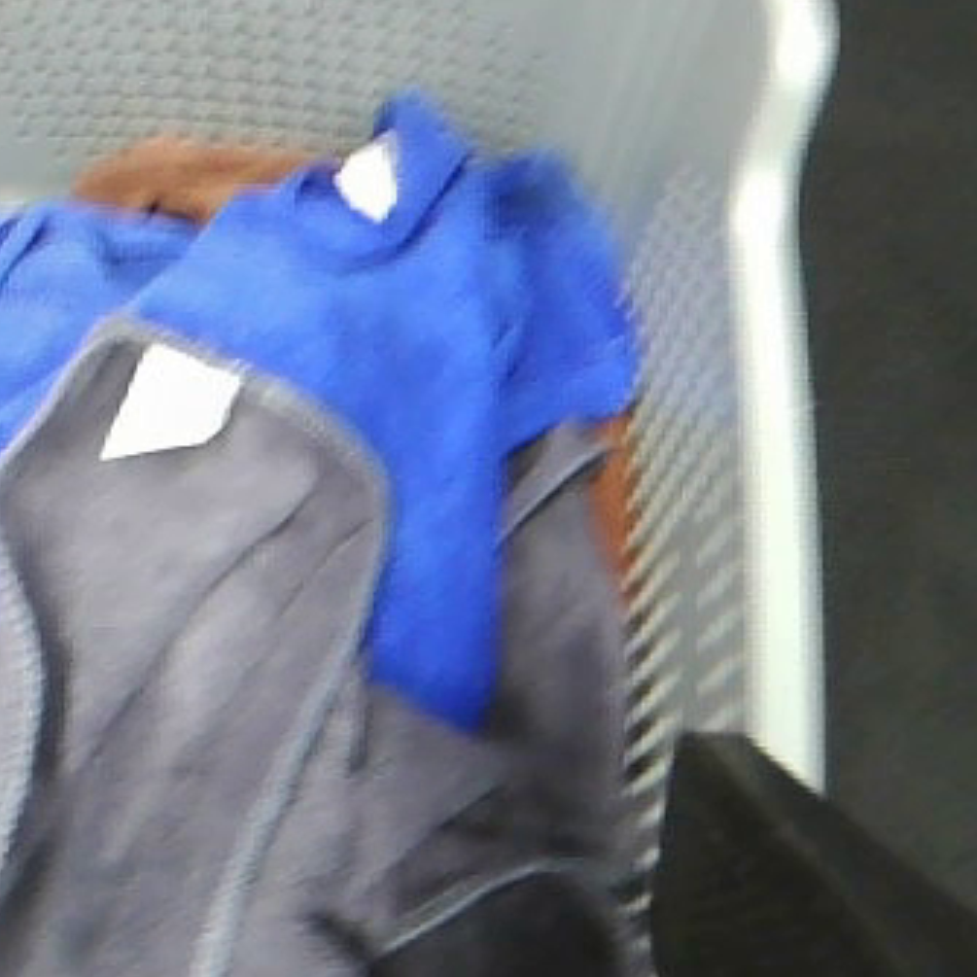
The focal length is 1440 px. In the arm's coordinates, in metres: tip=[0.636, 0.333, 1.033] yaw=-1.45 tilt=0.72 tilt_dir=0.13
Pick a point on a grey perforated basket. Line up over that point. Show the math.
Grey perforated basket: at (707, 173)
Spot straight below the gripper: (308, 937)
Gap right in the picture ~ 0.092 m
Gap up in the picture ~ 0.169 m
Picture right, in the arm's axes = (cos(yaw), sin(yaw)) = (cos(-1.45), sin(-1.45)) = (0.121, -0.993)
Picture up, in the arm's axes = (-sin(yaw), cos(yaw)) = (0.993, 0.121)
Move = gap right * picture right + gap up * picture up = 0.092 * (0.121, -0.993) + 0.169 * (0.993, 0.121) = (0.179, -0.071) m
Goal = tip + move = (0.636, 0.333) + (0.179, -0.071) = (0.815, 0.262) m
Length of the move = sqrt(0.179**2 + (-0.071)**2) = 0.193 m
Lined up before moving (within 0.02 m)? 0.193 >= 0.02, so no
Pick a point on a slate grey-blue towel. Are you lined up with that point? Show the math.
Slate grey-blue towel: at (223, 847)
Spot straight below the gripper: (308, 937)
Gap right in the picture ~ -0.019 m
Gap up in the picture ~ 0.018 m
Picture right, in the arm's axes = (cos(yaw), sin(yaw)) = (cos(-1.45), sin(-1.45)) = (0.121, -0.993)
Picture up, in the arm's axes = (-sin(yaw), cos(yaw)) = (0.993, 0.121)
Move = gap right * picture right + gap up * picture up = -0.019 * (0.121, -0.993) + 0.018 * (0.993, 0.121) = (0.016, 0.021) m
Goal = tip + move = (0.636, 0.333) + (0.016, 0.021) = (0.652, 0.354) m
Length of the move = sqrt(0.016**2 + 0.021**2) = 0.026 m
Lined up (within 0.02 m)? 0.026 >= 0.02, so no
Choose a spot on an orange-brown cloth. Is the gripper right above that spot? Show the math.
Orange-brown cloth: at (185, 173)
Spot straight below the gripper: (308, 937)
Gap right in the picture ~ -0.040 m
Gap up in the picture ~ 0.232 m
Picture right, in the arm's axes = (cos(yaw), sin(yaw)) = (cos(-1.45), sin(-1.45)) = (0.121, -0.993)
Picture up, in the arm's axes = (-sin(yaw), cos(yaw)) = (0.993, 0.121)
Move = gap right * picture right + gap up * picture up = -0.040 * (0.121, -0.993) + 0.232 * (0.993, 0.121) = (0.226, 0.068) m
Goal = tip + move = (0.636, 0.333) + (0.226, 0.068) = (0.862, 0.401) m
Length of the move = sqrt(0.226**2 + 0.068**2) = 0.236 m
Lined up (within 0.02 m)? 0.236 >= 0.02, so no
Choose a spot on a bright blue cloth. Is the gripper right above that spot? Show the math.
Bright blue cloth: at (357, 333)
Spot straight below the gripper: (308, 937)
Gap right in the picture ~ 0.012 m
Gap up in the picture ~ 0.157 m
Picture right, in the arm's axes = (cos(yaw), sin(yaw)) = (cos(-1.45), sin(-1.45)) = (0.121, -0.993)
Picture up, in the arm's axes = (-sin(yaw), cos(yaw)) = (0.993, 0.121)
Move = gap right * picture right + gap up * picture up = 0.012 * (0.121, -0.993) + 0.157 * (0.993, 0.121) = (0.157, 0.007) m
Goal = tip + move = (0.636, 0.333) + (0.157, 0.007) = (0.793, 0.340) m
Length of the move = sqrt(0.157**2 + 0.007**2) = 0.157 m
Lined up (within 0.02 m)? 0.157 >= 0.02, so no
